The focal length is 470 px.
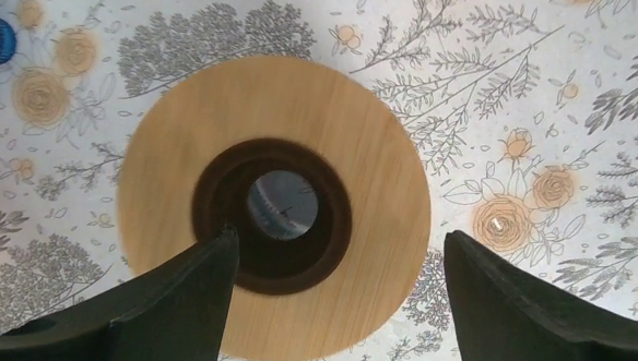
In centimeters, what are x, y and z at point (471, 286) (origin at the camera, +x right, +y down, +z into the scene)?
(3.9, 2.7, 11.6)

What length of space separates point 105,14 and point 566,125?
312 millimetres

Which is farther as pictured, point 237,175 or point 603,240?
point 603,240

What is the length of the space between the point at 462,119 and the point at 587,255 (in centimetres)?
12.8

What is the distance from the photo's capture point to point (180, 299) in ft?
0.332

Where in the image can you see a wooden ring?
(364, 163)

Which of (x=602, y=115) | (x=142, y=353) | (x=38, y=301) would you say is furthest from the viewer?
(x=38, y=301)

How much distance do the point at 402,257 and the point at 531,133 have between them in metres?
0.176

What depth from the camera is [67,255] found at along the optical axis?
1.145 feet

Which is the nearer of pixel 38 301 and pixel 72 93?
pixel 72 93

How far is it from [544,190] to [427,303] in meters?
0.112

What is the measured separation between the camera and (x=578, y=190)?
30.2 cm

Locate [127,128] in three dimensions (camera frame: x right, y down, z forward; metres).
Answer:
(-0.130, -0.036, 0.328)

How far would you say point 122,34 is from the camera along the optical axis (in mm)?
318

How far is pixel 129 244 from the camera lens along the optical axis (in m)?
0.185

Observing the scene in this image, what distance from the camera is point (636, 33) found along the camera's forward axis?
0.925 feet

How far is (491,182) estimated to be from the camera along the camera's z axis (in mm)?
308

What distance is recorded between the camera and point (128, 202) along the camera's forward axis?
18.2cm
